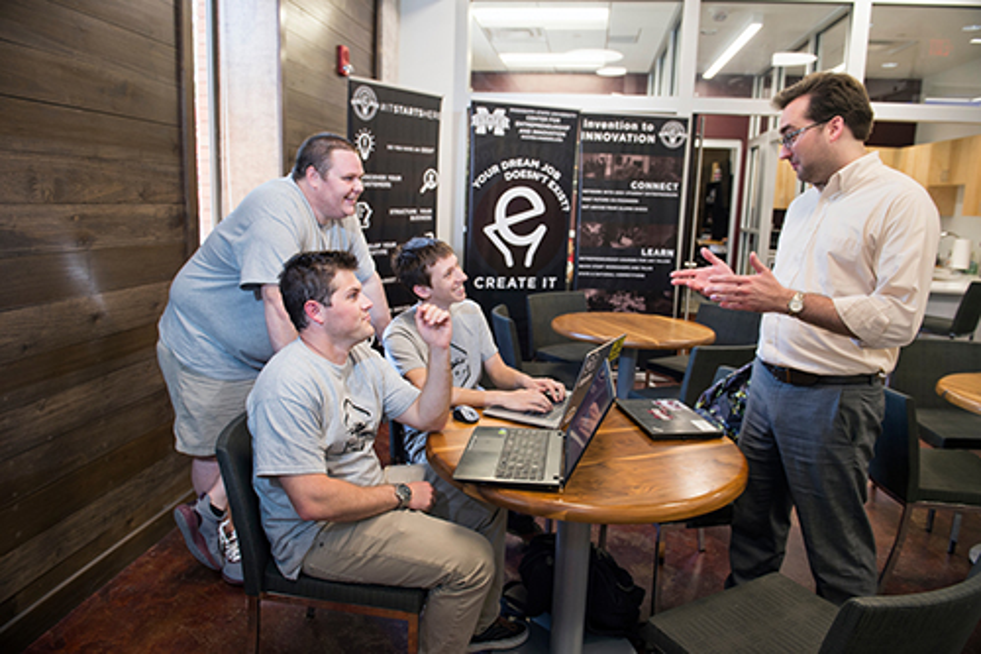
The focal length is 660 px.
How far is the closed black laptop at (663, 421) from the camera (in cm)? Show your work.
Endpoints: (616, 401), (722, 435)
True size ≈ 32.4 cm
Size in the image = √((722 − 616)² + (435 − 401)²) = 111 px
Depth = focal length × true size ÷ size in the image = 660 × 32.4 ÷ 111 = 192.6 cm
